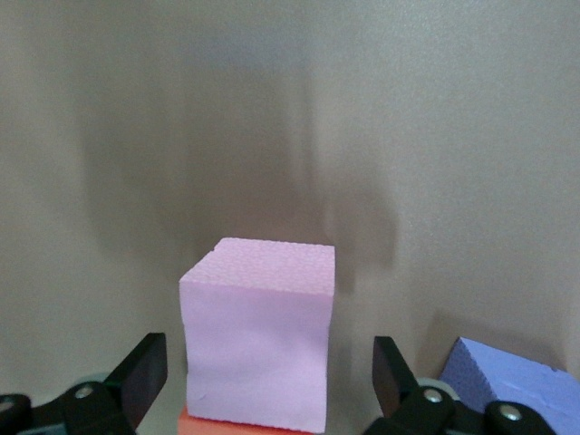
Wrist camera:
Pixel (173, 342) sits 0.21 metres from the camera.
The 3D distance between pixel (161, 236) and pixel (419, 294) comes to 0.14 metres.
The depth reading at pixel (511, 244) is 0.17 metres.
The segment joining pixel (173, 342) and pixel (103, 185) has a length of 0.10 metres.
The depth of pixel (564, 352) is 0.18 metres.
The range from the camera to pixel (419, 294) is 0.18 metres.
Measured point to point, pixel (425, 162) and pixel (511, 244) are 0.06 metres apart.
